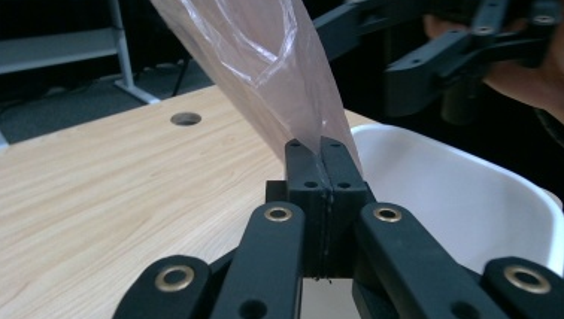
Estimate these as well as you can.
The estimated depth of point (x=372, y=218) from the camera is 0.075 m.
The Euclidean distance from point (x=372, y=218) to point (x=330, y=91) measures 0.072 m.
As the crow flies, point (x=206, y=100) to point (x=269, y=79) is 0.516 m.
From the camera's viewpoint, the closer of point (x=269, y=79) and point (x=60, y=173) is point (x=269, y=79).
